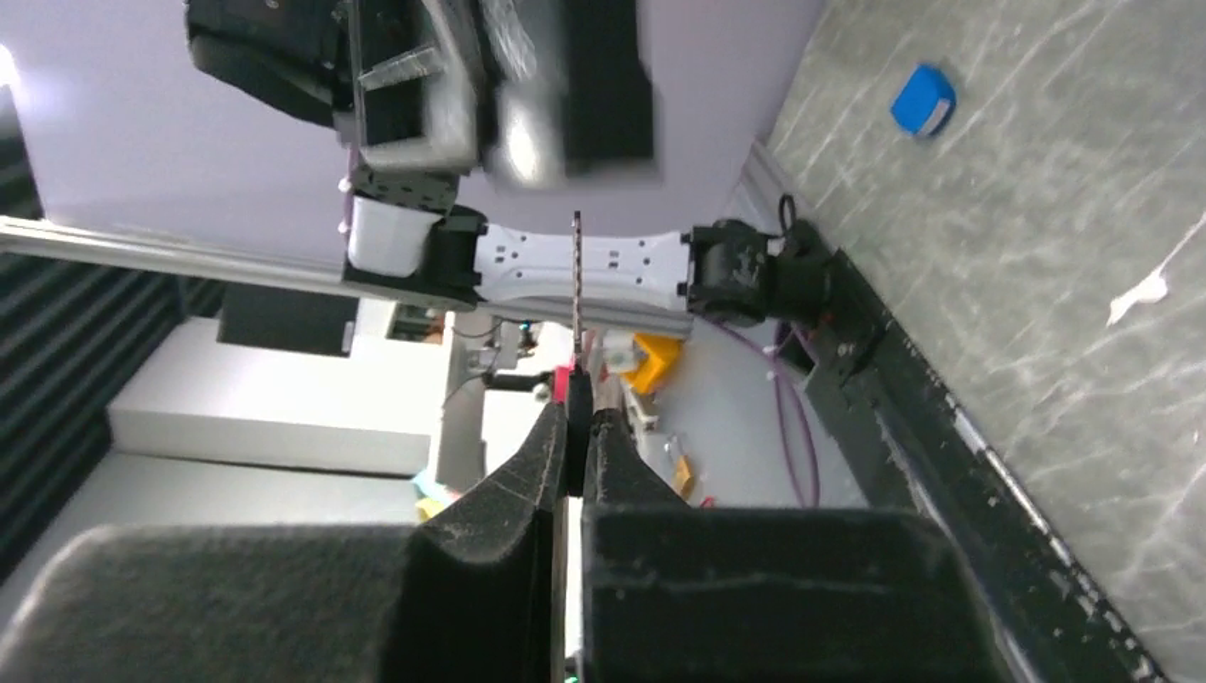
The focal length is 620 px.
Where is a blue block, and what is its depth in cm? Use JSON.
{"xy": [923, 107], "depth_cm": 47.5}
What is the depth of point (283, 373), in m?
3.484
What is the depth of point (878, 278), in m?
0.533
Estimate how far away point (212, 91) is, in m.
0.697
